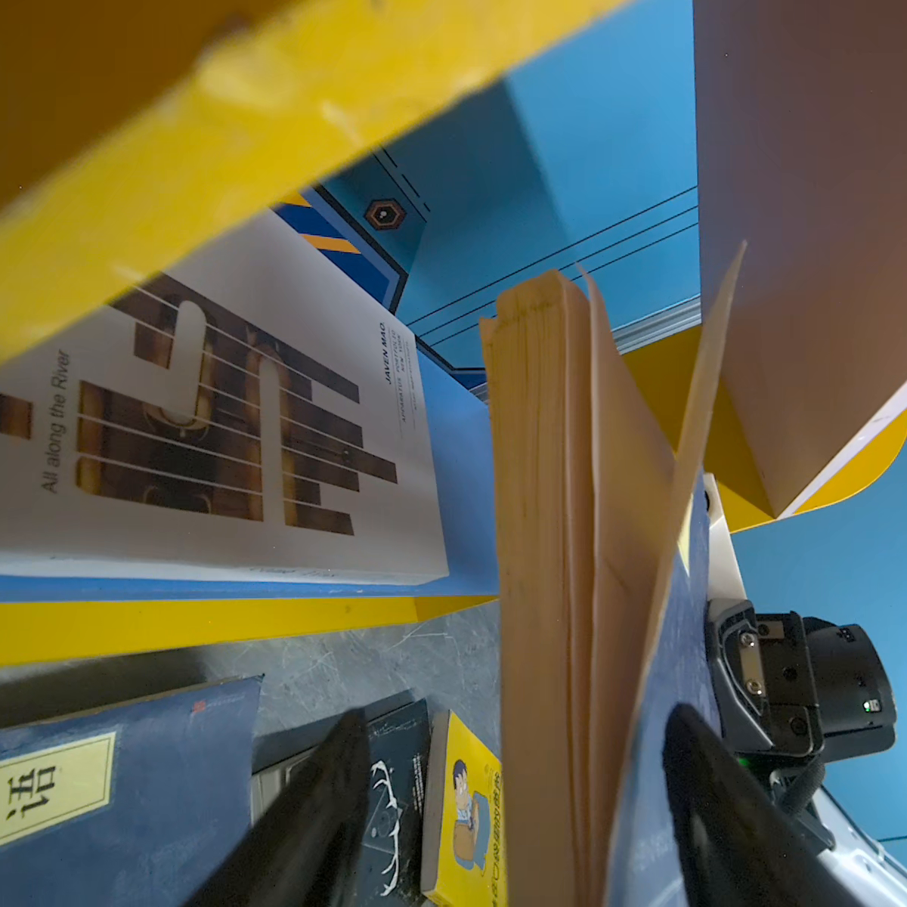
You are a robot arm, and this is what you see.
For the white book to stay on its side of the gripper but get farther away, must it move right or left in the camera's view? Format: JSON
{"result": "left"}
Would the test x < width / 2 evaluate to true for the white book? Format: JSON
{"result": "yes"}
